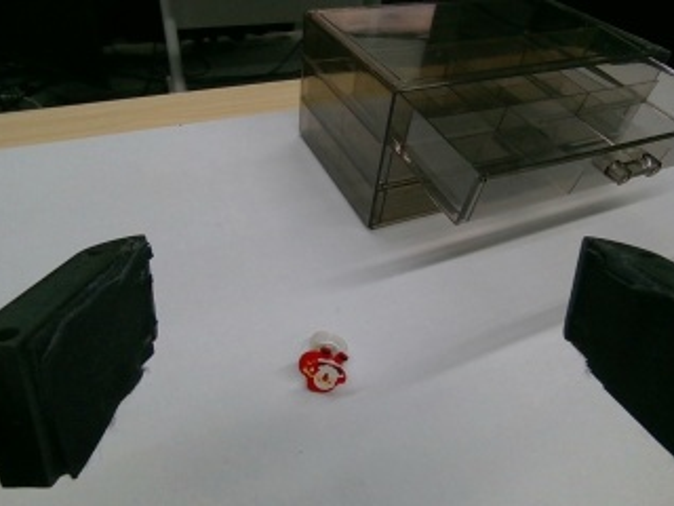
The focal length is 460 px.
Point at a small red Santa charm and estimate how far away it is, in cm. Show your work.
Position in the image: (323, 361)
Edge pixels: (300, 361), (344, 361)
Span in the image = 344 - 300 = 44 px
Actual span: about 2.2 cm
Distance from the camera = focal length * actual span / span in the image = 460 * 2.2 / 44 = 23.0 cm
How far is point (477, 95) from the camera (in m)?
0.291
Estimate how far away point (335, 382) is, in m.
0.230
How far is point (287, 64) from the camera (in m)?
1.980
